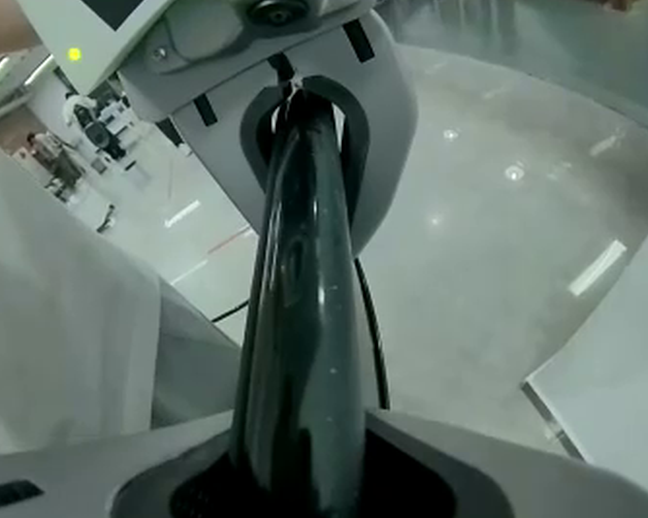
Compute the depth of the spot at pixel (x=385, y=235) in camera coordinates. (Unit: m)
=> 1.337 m
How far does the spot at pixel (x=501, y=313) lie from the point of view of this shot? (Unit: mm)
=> 941 mm
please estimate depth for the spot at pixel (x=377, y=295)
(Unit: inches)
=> 46.6 in
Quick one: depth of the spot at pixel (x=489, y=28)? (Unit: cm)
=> 168.0 cm
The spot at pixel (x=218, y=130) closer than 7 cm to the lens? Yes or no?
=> No
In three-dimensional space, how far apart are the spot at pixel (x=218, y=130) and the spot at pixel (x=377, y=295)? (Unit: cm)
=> 111.6 cm
